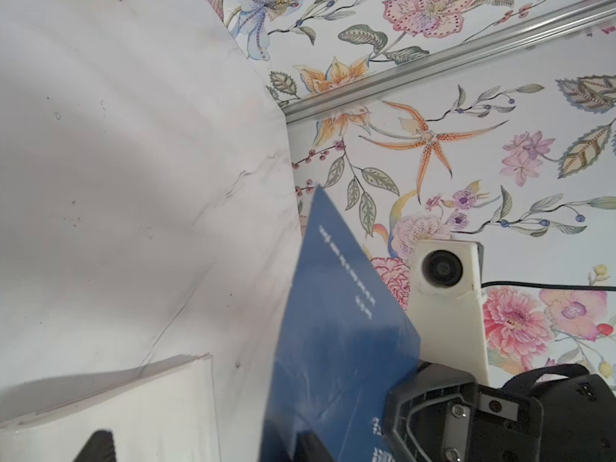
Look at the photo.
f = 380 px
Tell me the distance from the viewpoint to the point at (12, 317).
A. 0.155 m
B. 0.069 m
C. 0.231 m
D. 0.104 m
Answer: A.
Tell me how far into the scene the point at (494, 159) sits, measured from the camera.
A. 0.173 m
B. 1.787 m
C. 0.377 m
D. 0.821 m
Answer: D.
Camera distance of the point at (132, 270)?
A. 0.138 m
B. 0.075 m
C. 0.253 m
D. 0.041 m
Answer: C.
